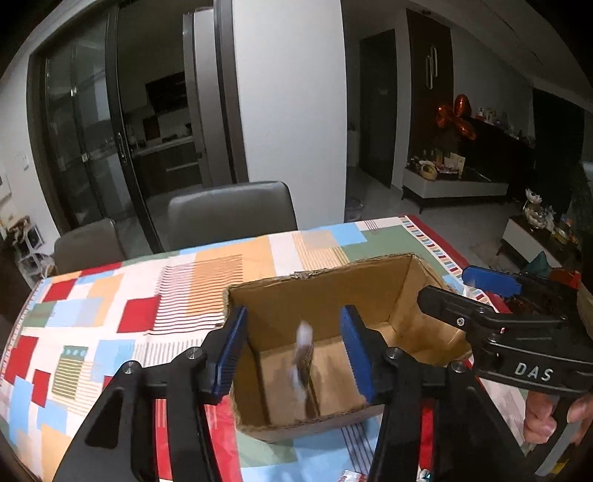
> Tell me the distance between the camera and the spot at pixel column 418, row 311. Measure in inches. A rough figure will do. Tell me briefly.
Depth: 10 inches.
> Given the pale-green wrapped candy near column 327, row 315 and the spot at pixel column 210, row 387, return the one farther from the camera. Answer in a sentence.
I don't see any pale-green wrapped candy in this image.
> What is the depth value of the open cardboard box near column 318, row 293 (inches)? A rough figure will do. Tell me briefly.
Looks like 10 inches.
